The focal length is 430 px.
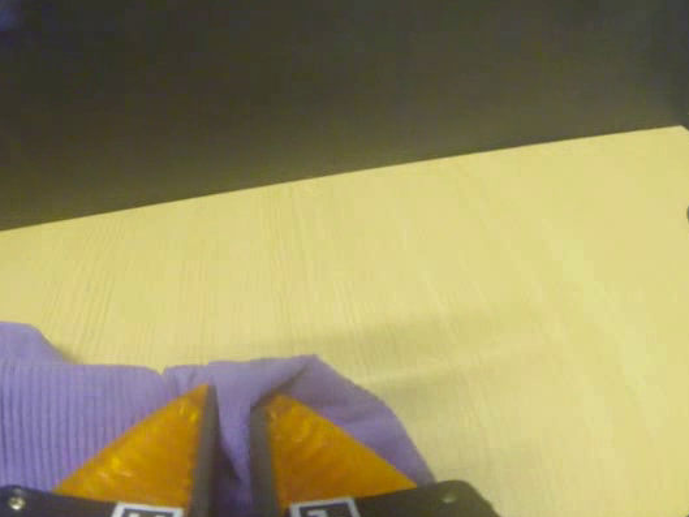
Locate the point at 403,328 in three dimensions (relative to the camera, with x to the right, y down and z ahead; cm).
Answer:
(2.7, 3.5, 18.0)

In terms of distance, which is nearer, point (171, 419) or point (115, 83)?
point (171, 419)

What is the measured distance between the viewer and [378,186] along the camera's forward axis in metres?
0.255

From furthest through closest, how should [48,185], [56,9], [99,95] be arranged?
[48,185]
[99,95]
[56,9]

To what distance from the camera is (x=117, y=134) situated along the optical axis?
0.222 metres

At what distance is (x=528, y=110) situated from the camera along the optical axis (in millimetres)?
274

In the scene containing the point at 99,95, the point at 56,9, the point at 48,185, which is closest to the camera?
the point at 56,9

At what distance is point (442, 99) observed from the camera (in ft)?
0.832

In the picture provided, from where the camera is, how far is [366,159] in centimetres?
27.8

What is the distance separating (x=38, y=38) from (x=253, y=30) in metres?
0.130

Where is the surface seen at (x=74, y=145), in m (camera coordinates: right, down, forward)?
(-0.172, -0.083, 0.219)

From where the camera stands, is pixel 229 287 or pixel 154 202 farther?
pixel 154 202

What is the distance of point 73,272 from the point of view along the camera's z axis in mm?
204

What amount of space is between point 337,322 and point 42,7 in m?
0.250

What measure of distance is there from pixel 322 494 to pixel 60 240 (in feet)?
0.799

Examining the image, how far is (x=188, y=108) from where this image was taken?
0.221m

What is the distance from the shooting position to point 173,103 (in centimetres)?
21.6

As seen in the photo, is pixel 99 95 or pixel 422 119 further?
pixel 422 119

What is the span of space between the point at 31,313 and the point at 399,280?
0.650 ft

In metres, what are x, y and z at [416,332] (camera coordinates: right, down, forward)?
(0.032, 0.036, 0.179)

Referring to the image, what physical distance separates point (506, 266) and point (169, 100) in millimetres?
216

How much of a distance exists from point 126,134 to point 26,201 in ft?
0.357

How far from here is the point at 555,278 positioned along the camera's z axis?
7.76 inches
